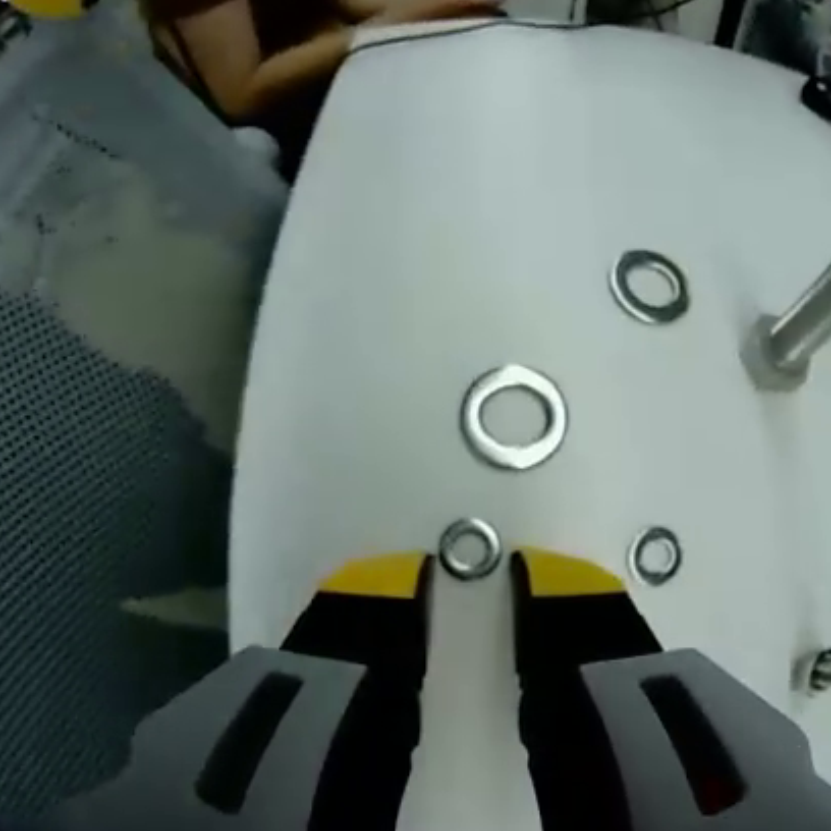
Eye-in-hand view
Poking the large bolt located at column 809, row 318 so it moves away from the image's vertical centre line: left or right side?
Left.

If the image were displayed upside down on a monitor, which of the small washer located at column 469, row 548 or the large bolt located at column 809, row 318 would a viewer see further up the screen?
The small washer.

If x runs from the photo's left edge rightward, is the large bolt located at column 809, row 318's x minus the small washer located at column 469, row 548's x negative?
No.

